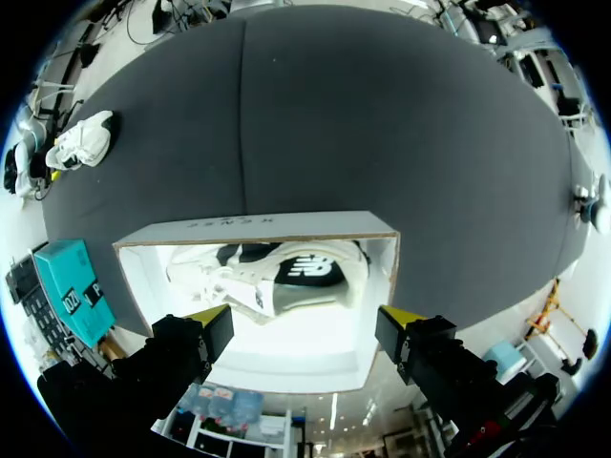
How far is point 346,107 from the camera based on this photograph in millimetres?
233

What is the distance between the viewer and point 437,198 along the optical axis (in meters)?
0.267

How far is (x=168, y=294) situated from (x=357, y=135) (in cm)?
42.9

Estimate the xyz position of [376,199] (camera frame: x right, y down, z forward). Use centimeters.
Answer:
(9.9, -4.8, 27.0)

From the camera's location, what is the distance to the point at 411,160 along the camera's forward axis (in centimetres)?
25.1

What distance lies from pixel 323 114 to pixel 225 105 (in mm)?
141

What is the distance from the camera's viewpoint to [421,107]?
225 mm

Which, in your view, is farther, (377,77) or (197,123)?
(197,123)

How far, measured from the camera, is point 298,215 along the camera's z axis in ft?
0.876

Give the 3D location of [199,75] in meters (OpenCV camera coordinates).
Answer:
(-0.170, -0.252, 0.211)

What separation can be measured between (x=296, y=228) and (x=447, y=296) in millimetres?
341

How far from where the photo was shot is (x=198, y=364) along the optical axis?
0.064m

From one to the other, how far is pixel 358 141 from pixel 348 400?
253.2 centimetres

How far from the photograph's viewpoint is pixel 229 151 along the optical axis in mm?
253

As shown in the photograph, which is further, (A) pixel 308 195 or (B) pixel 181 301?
(B) pixel 181 301

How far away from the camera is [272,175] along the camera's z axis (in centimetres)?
26.3

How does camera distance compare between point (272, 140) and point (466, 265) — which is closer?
point (272, 140)

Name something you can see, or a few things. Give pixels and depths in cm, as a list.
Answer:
- boxed sneaker (272,277): 18.8 cm
